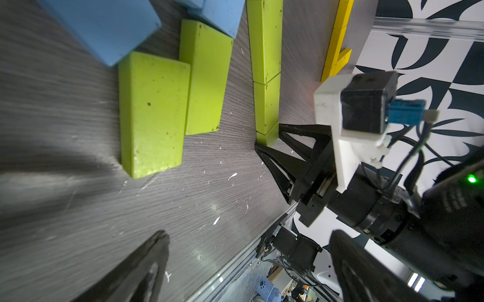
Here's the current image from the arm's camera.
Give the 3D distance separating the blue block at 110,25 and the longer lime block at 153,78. approximately 2.3 cm
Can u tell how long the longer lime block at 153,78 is approximately 6.0 cm
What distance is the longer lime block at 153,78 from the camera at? approximately 8.1 cm
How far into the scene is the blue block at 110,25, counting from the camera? approximately 6.3 cm
